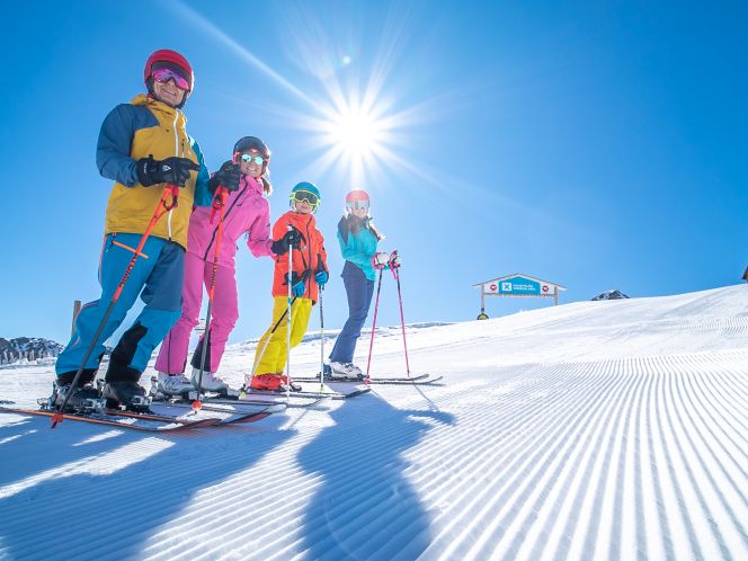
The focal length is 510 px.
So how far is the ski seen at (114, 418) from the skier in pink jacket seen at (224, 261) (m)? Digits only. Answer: 1.37
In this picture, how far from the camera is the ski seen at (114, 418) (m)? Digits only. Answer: 2.32
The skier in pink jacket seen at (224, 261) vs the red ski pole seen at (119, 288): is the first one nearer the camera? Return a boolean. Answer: false
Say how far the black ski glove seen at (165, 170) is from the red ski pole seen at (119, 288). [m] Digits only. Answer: 0.58
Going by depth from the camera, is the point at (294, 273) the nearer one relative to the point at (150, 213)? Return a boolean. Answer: false
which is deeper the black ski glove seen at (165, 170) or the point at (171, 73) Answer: point at (171, 73)
